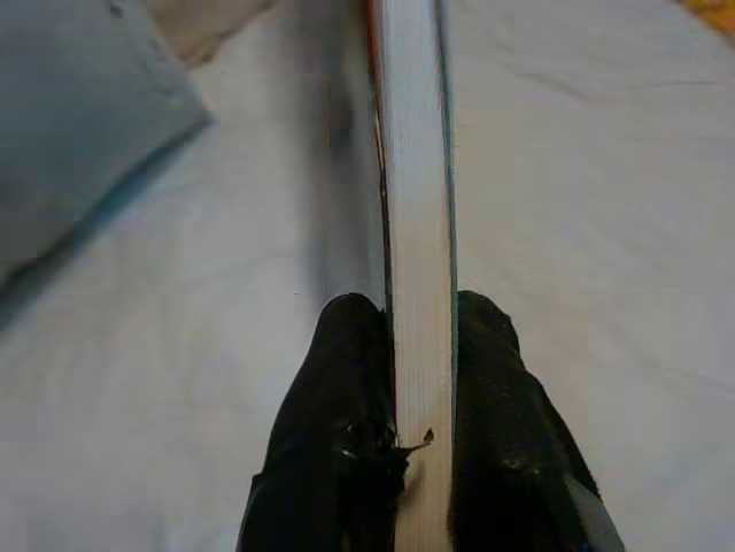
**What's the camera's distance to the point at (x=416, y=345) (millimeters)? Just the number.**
67

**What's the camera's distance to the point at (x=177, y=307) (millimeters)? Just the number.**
304

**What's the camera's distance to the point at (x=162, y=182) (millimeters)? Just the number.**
405

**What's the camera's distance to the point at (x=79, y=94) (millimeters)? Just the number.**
316

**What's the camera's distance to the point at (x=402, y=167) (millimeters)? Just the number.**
70

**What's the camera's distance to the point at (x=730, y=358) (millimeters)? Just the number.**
285

